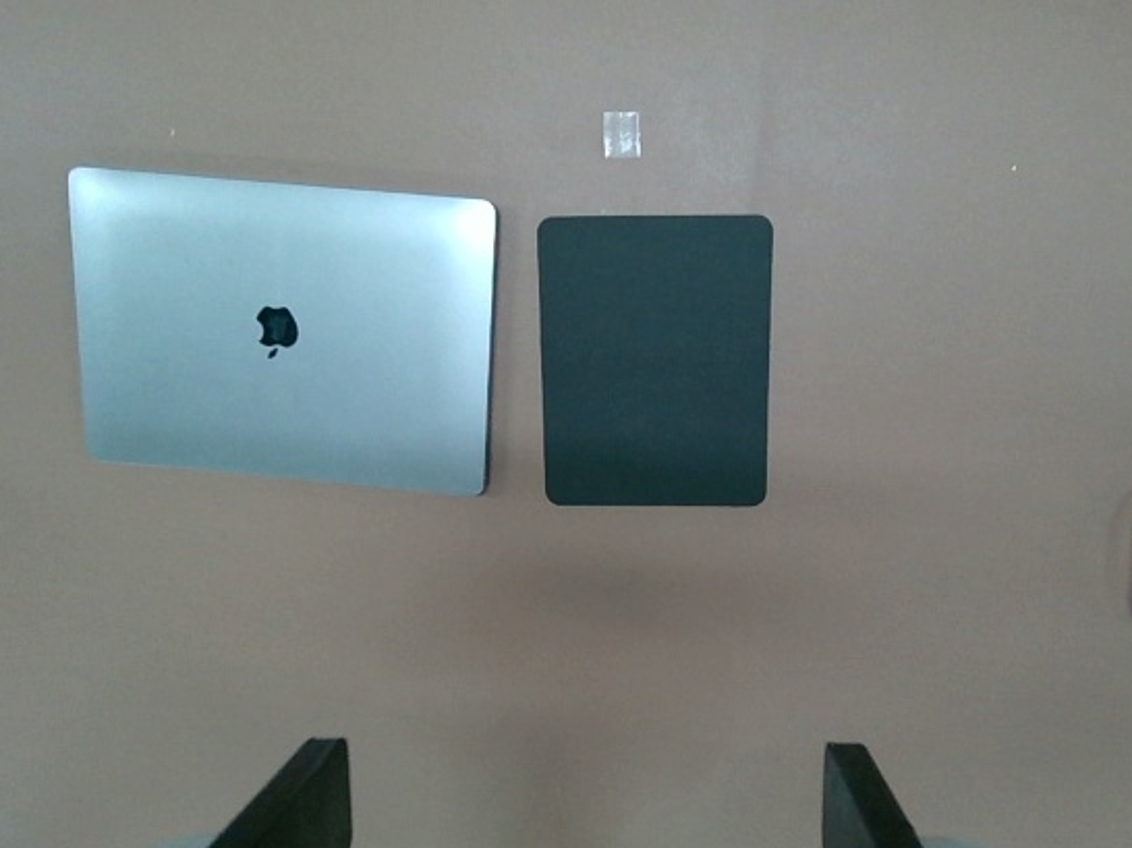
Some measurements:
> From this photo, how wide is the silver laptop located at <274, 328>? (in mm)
210 mm
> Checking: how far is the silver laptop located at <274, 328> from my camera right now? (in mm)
573 mm
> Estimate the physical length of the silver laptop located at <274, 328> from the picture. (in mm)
305 mm
